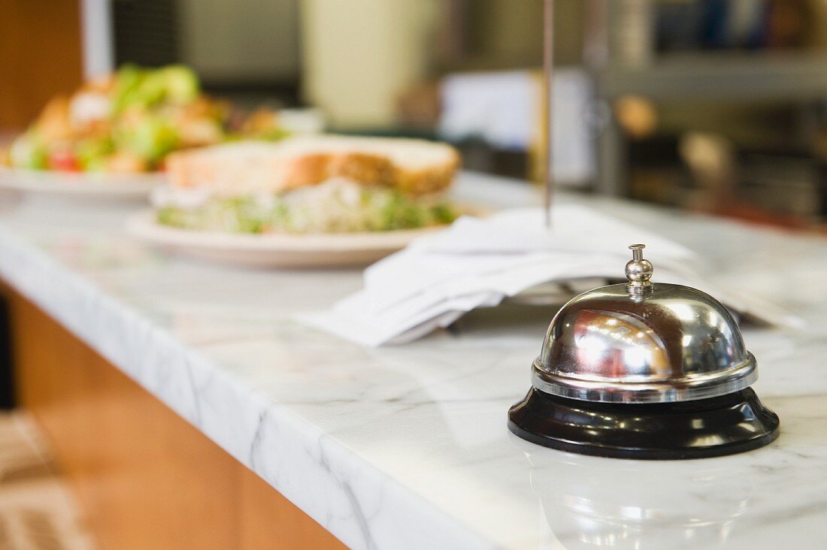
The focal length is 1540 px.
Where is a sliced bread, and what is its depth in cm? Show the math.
Position in the image: (316, 164)
Opposite edges: (167, 167), (457, 162)
Size in pixels = sqrt((457 - 167)**2 + (167 - 162)**2) = 290 px
Actual size ~ 20.0 cm
Depth = focal length * actual size / size in pixels = 1540 * 20.0 / 290 = 106.2 cm
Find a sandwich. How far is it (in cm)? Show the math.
Position in the image: (309, 187)
Opposite edges: (153, 197), (453, 177)
Size in pixels = sqrt((453 - 153)**2 + (197 - 177)**2) = 301 px
Actual size ~ 20.1 cm
Depth = focal length * actual size / size in pixels = 1540 * 20.1 / 301 = 102.8 cm
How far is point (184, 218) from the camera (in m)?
0.963
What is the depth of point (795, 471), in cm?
56.9
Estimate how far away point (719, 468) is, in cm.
57.2
